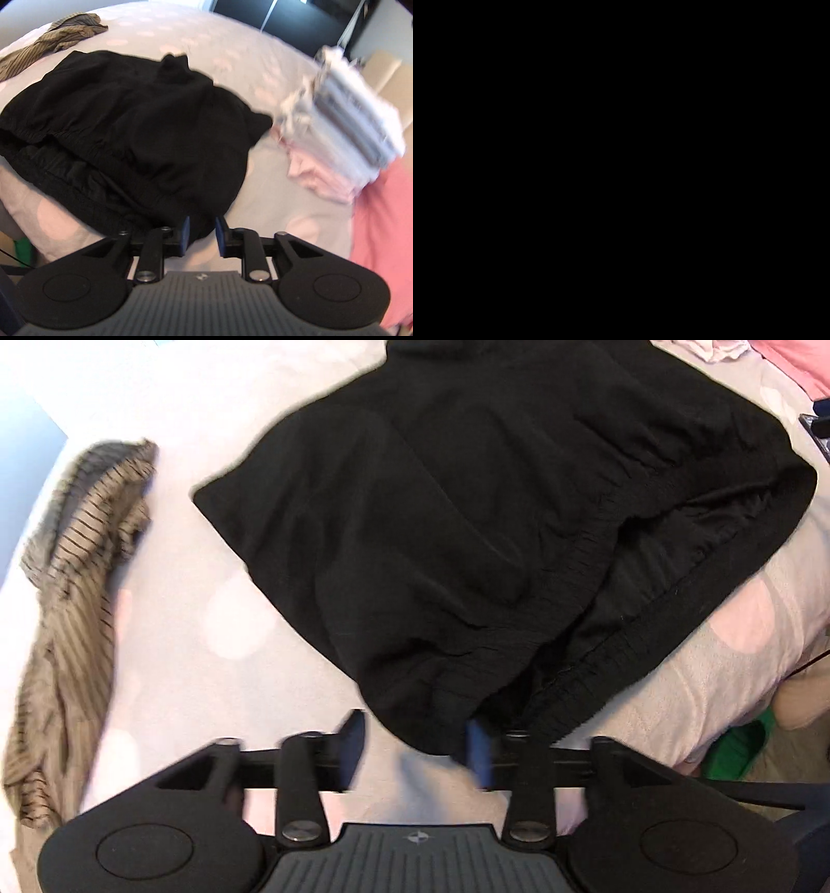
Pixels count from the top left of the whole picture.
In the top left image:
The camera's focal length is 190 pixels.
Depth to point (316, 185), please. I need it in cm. 32.3 cm
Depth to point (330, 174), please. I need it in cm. 32.2 cm
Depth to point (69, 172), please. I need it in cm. 20.6 cm
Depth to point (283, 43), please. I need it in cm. 115.7 cm
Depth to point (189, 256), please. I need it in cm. 20.7 cm
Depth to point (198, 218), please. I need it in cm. 20.9 cm
